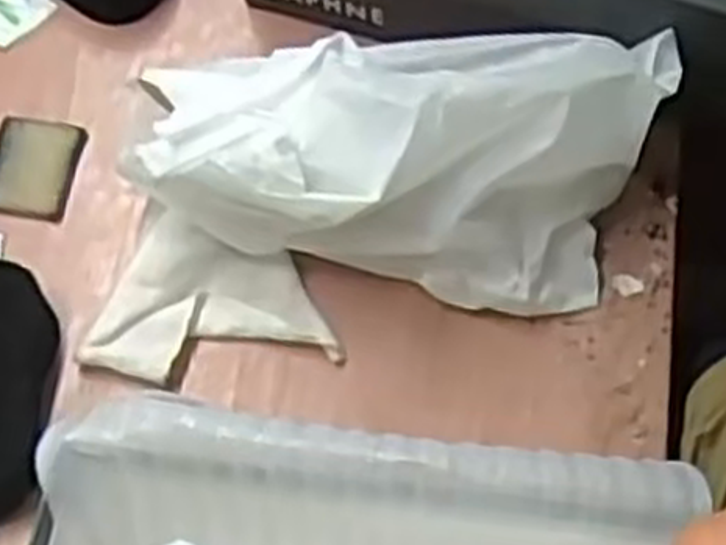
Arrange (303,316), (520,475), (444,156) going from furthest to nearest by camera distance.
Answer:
(303,316), (444,156), (520,475)

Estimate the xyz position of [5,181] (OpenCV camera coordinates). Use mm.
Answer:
(-193, -48, 709)

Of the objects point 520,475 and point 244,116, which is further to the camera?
point 244,116

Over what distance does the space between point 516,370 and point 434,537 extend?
12.4 centimetres

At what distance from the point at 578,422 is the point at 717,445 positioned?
0.072 meters

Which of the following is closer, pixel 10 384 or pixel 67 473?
pixel 67 473

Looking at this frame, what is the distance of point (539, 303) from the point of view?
652mm

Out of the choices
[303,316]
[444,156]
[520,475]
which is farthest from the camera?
[303,316]

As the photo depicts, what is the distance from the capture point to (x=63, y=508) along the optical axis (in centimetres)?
53.6

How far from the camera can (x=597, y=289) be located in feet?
2.163

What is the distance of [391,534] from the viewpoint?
0.564m

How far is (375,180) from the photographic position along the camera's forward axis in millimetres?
595

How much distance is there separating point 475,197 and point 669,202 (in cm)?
14.4

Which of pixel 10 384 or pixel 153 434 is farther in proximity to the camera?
pixel 10 384

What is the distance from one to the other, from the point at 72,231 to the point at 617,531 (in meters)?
0.340

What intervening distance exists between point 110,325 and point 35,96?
16.9 centimetres

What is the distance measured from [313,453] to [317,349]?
13.5 cm

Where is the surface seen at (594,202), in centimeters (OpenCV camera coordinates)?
(12.5, -3.8, 67.6)

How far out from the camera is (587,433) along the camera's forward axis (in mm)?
636

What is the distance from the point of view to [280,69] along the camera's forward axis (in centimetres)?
63.1

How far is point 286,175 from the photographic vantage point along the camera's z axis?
602 millimetres

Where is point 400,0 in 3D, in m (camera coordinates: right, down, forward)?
(0.021, -0.149, 0.703)

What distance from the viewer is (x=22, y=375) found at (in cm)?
63.1
